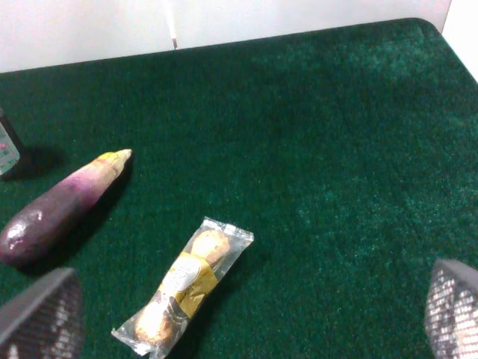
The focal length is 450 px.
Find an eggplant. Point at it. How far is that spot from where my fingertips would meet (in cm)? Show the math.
Where the fingertips would meet: pixel (255, 298), depth ≈ 12.0 cm
Eggplant: pixel (35, 228), depth ≈ 42.5 cm
Forward = object depth - fingertip depth = 42.5 - 12.0 = 30.5 cm
Right of the fingertips ≈ -19.4 cm
Down from the fingertips ≈ 1.2 cm
Total distance = √(forward² + right² + down²) = √(30.5² + (-19.4)² + 1.2²) = 36.2 cm
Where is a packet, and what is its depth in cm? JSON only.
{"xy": [153, 330], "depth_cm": 35.7}
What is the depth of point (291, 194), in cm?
47.7
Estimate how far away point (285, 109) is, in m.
0.568
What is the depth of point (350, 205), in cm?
46.3
